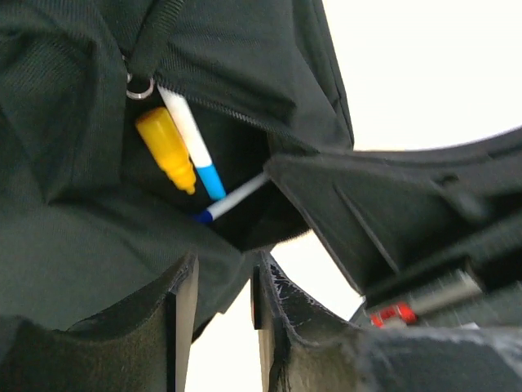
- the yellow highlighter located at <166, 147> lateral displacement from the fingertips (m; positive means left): +0.04
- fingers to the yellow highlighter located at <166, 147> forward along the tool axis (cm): 8
